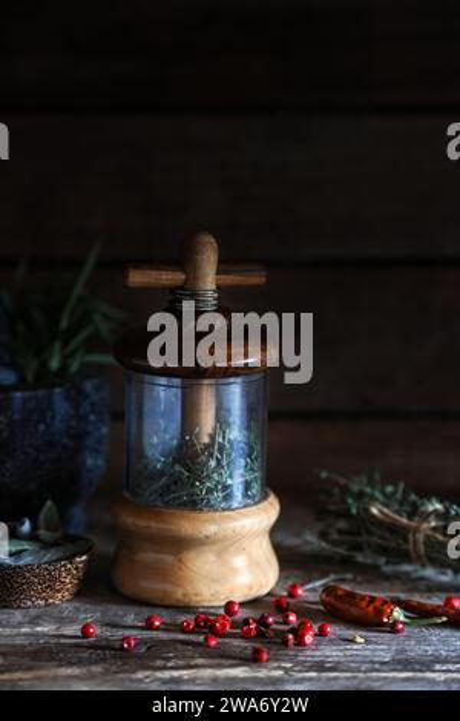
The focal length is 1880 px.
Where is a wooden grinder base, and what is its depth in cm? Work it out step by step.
Position in the image: (195, 554)
Endpoints: (115, 556), (273, 551)
Apparent span = sqrt((273 - 115)^2 + (556 - 551)^2) = 158 px
Physical span: about 7.2 cm
Depth = focal length * physical span / apparent span = 1880 * 7.2 / 158 = 85.7 cm
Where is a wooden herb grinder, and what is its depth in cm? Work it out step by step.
Position in the image: (195, 451)
Endpoints: (195, 237), (195, 605)
Apparent span = 605 - 237 = 368 px
Physical span: about 16.8 cm
Depth = focal length * physical span / apparent span = 1880 * 16.8 / 368 = 85.8 cm
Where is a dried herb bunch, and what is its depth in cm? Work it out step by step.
Position in the image: (201, 471)
Endpoints: (131, 485), (259, 462)
Apparent span = sqrt((259 - 131)^2 + (485 - 462)^2) = 130 px
Physical span: about 6.0 cm
Depth = focal length * physical span / apparent span = 1880 * 6.0 / 130 = 86.8 cm
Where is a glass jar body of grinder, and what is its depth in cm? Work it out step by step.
Position in the image: (193, 447)
Endpoints: (126, 442), (264, 441)
Apparent span = sqrt((264 - 126)^2 + (442 - 441)^2) = 138 px
Physical span: about 6.4 cm
Depth = focal length * physical span / apparent span = 1880 * 6.4 / 138 = 87.2 cm
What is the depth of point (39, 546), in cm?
86.7
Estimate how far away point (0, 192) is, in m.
1.032
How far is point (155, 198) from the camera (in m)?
1.038
